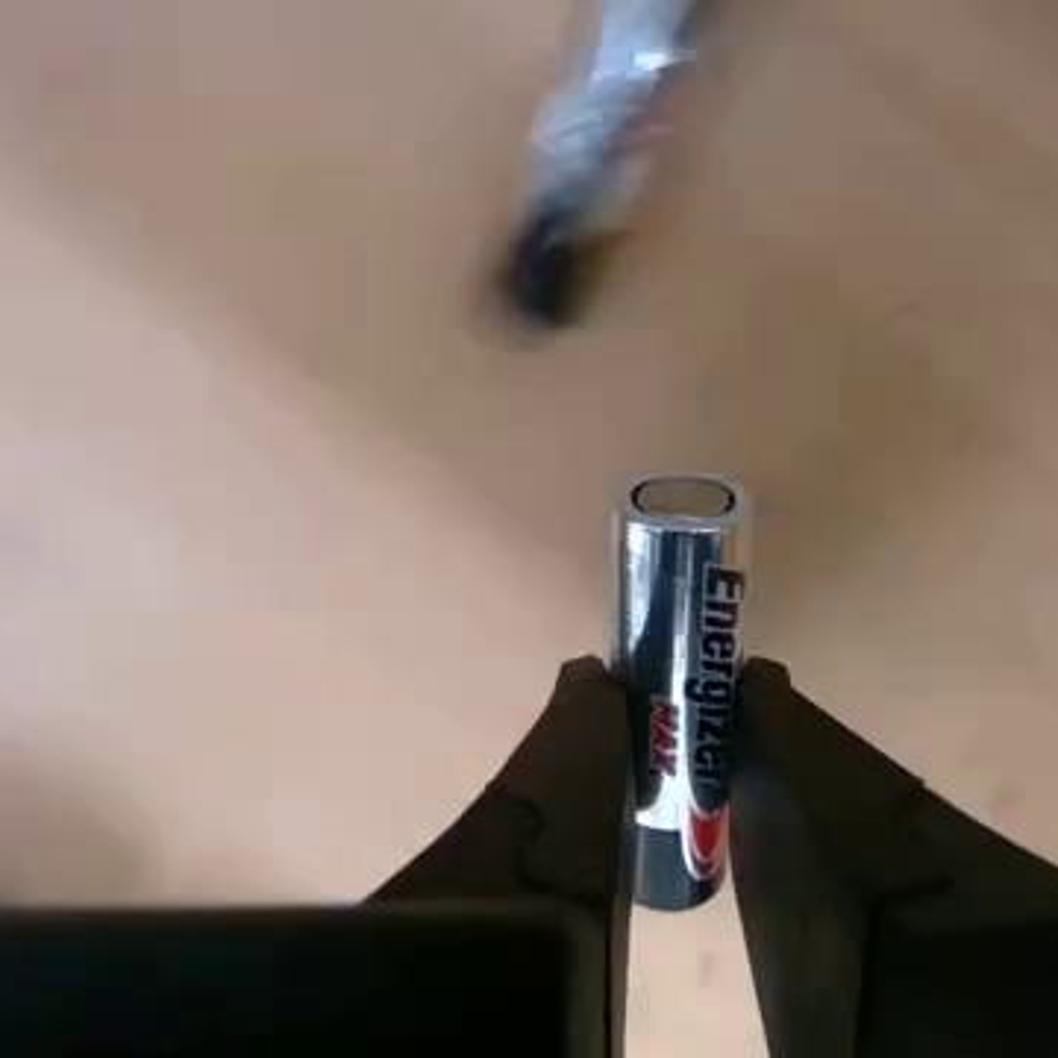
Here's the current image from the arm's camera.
Operator: What would you say the width of the silver battery seen at column 683, row 683 is? Use a full sentence.
Robot: From the image, the width of the silver battery seen at column 683, row 683 is estimated at 0.01 meters.
Operator: What is the real-world size of the silver battery seen at column 683, row 683 at its longest? Use a full sentence.
Robot: The maximum extent of the silver battery seen at column 683, row 683 is roughly 0.05 meters.
